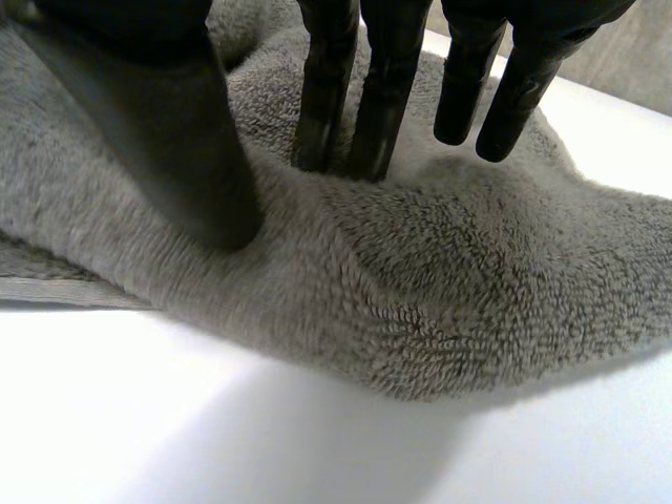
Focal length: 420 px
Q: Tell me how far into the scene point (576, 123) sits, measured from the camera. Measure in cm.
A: About 47.3 centimetres
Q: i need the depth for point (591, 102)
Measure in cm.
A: About 54.9 centimetres
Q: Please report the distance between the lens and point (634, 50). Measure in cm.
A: About 56.0 centimetres
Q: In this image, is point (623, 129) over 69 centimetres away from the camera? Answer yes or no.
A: No
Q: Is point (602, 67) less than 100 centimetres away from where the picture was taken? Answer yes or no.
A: Yes
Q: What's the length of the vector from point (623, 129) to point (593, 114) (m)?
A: About 0.041 metres
